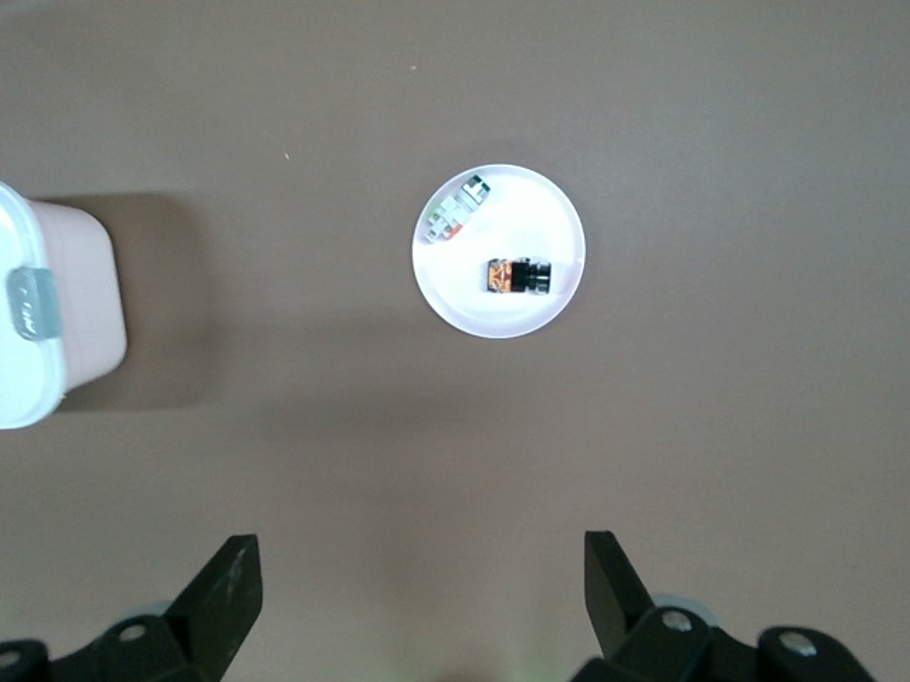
(1) Does a leftward nudge carry the box lid away from the centre or toward the centre of the image?
Solution: away from the centre
(2) Suppose the box lid gets bumped leftward in the photo. Does that move it toward the centre?
Solution: no
